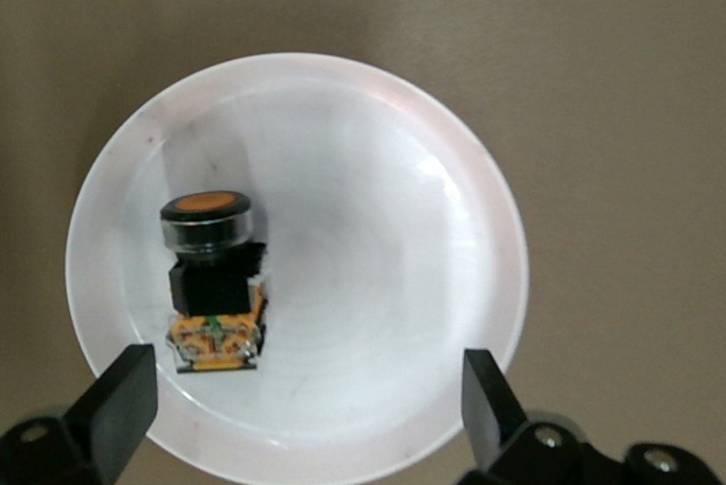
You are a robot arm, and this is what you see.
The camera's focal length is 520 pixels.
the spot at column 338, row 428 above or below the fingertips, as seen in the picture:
below
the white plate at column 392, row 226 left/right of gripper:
right
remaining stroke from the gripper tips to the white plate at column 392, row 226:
59 millimetres
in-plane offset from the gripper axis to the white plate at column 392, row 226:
29 millimetres to the right / 30 millimetres up
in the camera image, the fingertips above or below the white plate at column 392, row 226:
below
